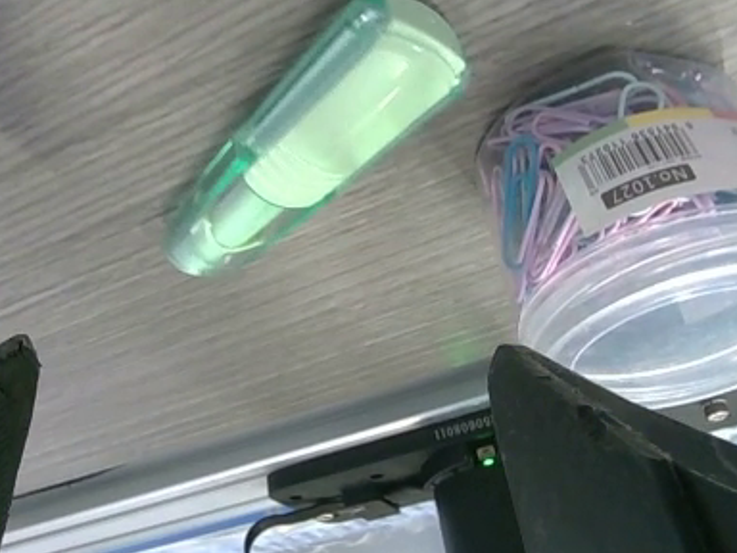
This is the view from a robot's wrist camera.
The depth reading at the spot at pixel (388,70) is 13.3 cm.
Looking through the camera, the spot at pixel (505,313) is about 24.7 cm away.
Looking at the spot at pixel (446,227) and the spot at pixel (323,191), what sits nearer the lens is the spot at pixel (323,191).
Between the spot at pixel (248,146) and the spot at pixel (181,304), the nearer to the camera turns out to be the spot at pixel (248,146).
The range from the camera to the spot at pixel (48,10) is 12.5 cm.
